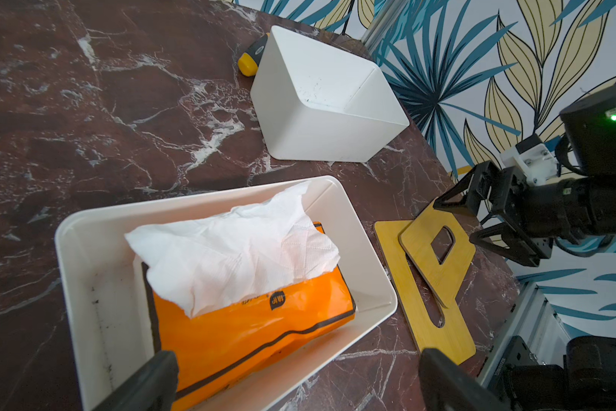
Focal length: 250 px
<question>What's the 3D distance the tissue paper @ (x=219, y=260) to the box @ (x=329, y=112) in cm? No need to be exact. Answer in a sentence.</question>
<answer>The tissue paper @ (x=219, y=260) and the box @ (x=329, y=112) sit about 21 centimeters from each other.</answer>
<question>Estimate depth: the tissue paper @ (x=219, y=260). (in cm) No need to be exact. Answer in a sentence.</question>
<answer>The z-distance from the camera to the tissue paper @ (x=219, y=260) is 16 centimeters.</answer>
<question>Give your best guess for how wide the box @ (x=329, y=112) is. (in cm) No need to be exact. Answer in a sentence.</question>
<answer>From the image, the width of the box @ (x=329, y=112) is estimated at 23 centimeters.</answer>
